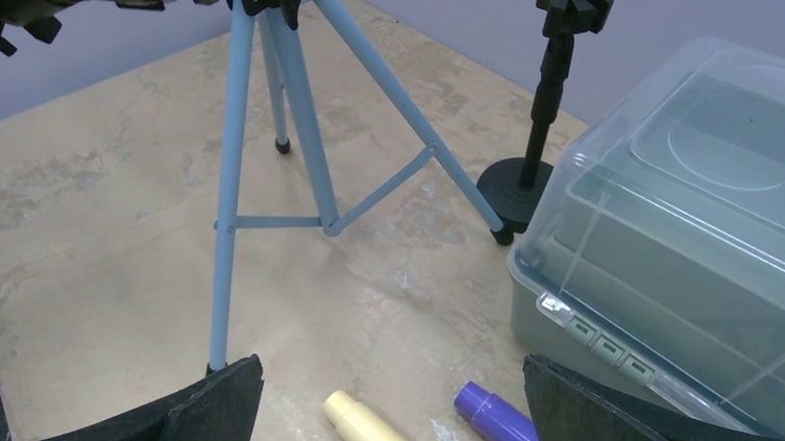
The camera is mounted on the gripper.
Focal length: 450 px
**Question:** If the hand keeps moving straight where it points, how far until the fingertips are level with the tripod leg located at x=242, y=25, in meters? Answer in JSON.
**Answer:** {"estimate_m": 0.211}

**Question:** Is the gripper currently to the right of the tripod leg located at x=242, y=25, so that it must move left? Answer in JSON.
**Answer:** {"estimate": true}

